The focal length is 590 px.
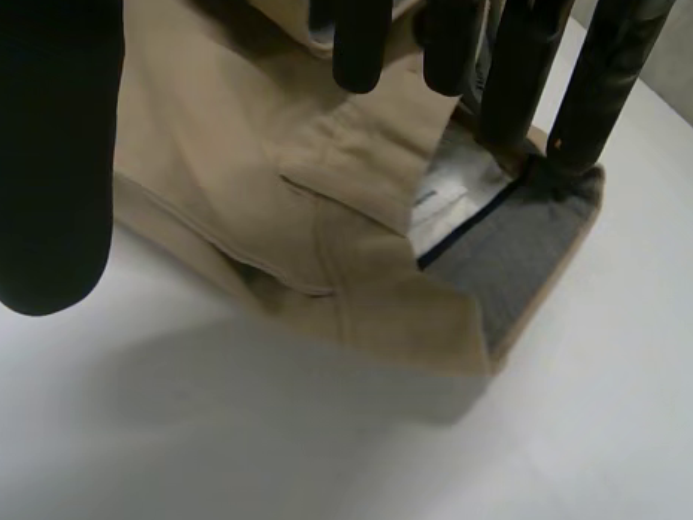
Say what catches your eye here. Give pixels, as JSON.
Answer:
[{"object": "waistband", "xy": [514, 251]}]

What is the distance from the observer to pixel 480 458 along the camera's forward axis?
0.619ft

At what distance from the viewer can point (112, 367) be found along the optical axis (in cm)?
15.3

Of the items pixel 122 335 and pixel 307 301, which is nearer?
pixel 122 335

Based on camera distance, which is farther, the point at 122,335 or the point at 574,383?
the point at 574,383

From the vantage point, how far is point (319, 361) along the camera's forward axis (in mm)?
184

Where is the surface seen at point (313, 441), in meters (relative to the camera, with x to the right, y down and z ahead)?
(-0.009, 0.051, 0.166)

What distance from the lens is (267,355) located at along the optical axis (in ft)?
0.582

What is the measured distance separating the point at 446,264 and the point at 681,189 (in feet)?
1.036

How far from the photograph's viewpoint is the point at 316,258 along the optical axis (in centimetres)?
20.9

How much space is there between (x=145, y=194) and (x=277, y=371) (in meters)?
0.073

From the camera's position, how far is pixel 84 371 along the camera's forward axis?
149 millimetres

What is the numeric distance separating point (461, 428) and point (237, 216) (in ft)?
0.340

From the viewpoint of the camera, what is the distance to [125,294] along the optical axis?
0.557 feet

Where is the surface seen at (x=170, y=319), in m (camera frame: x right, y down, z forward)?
(-0.051, 0.017, 0.171)

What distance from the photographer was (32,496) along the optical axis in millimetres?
127

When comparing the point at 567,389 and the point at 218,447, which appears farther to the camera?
the point at 567,389

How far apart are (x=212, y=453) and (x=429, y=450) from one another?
0.068 meters
